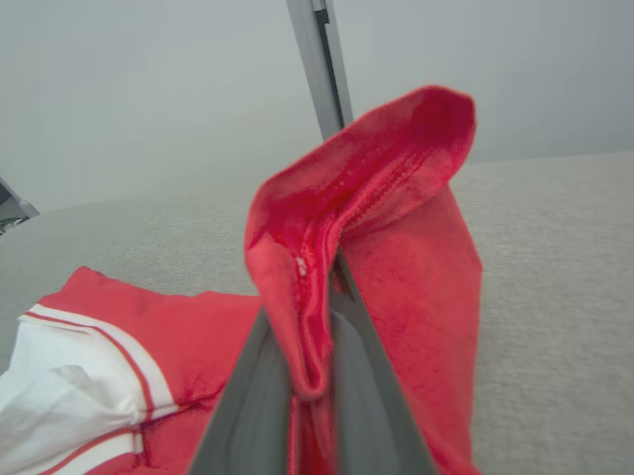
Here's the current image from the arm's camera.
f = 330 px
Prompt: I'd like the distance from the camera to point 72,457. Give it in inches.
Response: ~6.3 in

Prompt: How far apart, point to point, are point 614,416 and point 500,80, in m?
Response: ~0.401 m

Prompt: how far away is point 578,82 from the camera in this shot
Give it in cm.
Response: ~38.8 cm

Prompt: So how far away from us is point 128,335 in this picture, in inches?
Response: ~8.3 in

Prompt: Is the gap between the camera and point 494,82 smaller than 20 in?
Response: Yes

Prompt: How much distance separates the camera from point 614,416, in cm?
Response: ~12.9 cm

